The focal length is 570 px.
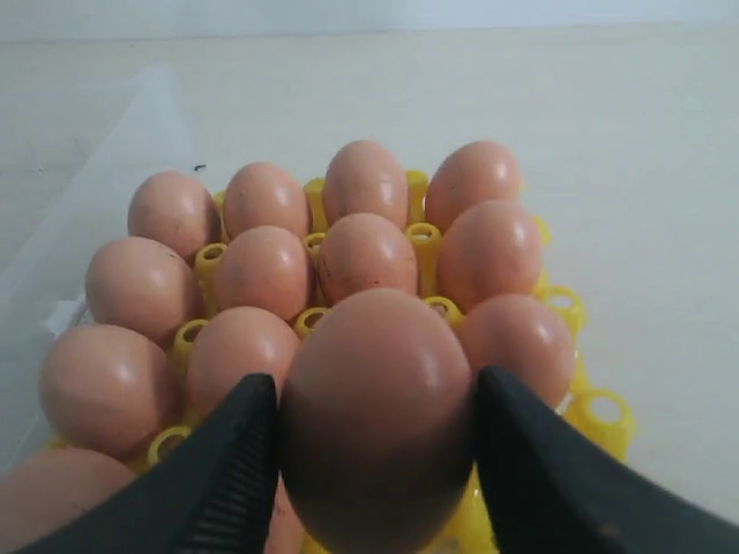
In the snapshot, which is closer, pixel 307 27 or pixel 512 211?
pixel 512 211

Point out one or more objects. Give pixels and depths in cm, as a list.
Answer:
- yellow tray (601,419): 19.4 cm
- brown egg (375,417): 10.2 cm

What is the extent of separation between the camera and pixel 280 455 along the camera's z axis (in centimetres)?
11.4

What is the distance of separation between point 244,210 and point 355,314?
0.506 feet

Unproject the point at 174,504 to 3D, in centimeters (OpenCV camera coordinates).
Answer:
(-2.4, 3.1, 7.2)

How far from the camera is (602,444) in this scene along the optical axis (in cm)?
18.9

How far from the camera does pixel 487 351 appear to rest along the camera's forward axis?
0.632ft

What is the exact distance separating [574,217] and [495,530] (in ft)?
0.836

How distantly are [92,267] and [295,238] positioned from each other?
7.9 cm

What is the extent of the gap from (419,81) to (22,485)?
39.0 centimetres

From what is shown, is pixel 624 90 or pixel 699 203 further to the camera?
pixel 624 90

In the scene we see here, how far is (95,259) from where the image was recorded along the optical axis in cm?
22.6

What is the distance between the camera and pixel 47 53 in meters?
0.556

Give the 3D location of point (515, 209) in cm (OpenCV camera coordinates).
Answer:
(6.0, -1.9, 23.2)

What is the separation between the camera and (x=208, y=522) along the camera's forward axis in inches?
2.93

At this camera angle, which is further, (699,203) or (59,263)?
(699,203)

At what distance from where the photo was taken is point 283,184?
0.261 meters

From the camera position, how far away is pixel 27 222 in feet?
1.198
